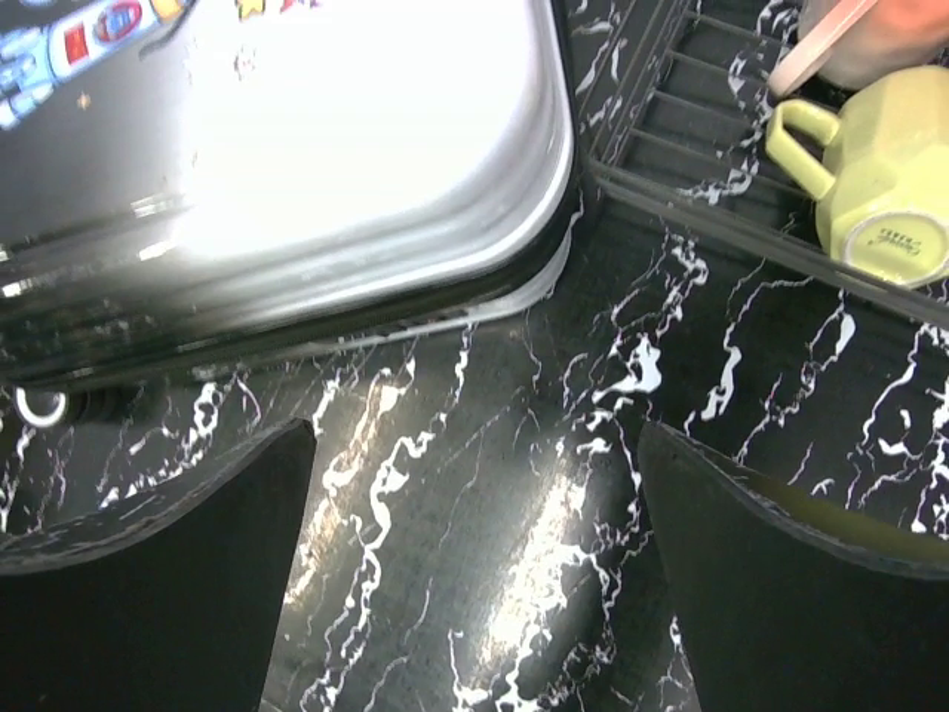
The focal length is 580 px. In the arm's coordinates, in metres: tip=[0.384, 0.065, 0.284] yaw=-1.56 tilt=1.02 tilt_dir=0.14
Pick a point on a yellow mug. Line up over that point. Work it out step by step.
Yellow mug: at (875, 163)
Going straight down, the gripper lands at: (559, 441)
Gap right in the image ≈ 0.176 m
Gap up in the image ≈ 0.139 m
Image right, in the arm's axes = (cos(yaw), sin(yaw)) = (cos(-1.56), sin(-1.56)) = (0.011, -1.000)
Image up, in the arm's axes = (-sin(yaw), cos(yaw)) = (1.000, 0.011)
Move = gap right × image right + gap up × image up = 0.176 × (0.011, -1.000) + 0.139 × (1.000, 0.011) = (0.141, -0.174) m
New position = tip + move = (0.384, 0.065) + (0.141, -0.174) = (0.525, -0.109) m
Length of the move = √(0.141² + (-0.174)²) = 0.224 m
Lined up to begin with (within 0.02 m)? 0.224 ≥ 0.02, so no
